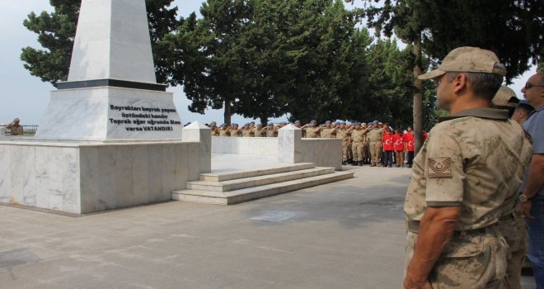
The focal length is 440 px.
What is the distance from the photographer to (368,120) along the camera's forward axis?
122 ft

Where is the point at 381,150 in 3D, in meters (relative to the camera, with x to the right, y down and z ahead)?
(4.41, 0.25, 17.75)

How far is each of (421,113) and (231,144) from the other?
740cm

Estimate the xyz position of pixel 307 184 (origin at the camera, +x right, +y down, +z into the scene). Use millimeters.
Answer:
(878, 979, 10766)

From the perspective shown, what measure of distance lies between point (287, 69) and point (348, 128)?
1389 centimetres

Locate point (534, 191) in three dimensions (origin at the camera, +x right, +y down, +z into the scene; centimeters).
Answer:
(192, 35, 321)

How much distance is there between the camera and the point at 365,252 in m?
4.98

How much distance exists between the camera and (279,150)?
12773 mm

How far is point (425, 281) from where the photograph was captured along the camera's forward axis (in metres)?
1.92

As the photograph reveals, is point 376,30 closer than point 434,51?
No

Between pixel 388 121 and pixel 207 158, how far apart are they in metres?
30.5

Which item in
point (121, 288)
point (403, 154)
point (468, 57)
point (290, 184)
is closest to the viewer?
point (468, 57)

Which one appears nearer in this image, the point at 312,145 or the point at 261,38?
the point at 312,145

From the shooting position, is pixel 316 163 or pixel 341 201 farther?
pixel 316 163

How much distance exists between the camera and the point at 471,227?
1.93 metres

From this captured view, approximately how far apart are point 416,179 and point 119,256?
3.81 meters

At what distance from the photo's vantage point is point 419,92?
12.3m

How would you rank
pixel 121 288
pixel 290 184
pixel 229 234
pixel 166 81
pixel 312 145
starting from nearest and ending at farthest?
pixel 121 288 < pixel 229 234 < pixel 290 184 < pixel 312 145 < pixel 166 81

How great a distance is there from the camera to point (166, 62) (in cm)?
2805

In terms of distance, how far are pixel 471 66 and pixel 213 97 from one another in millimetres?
30822

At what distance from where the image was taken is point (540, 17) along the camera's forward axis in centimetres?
767

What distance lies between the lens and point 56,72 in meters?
27.0

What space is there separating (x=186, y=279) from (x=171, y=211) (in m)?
3.51
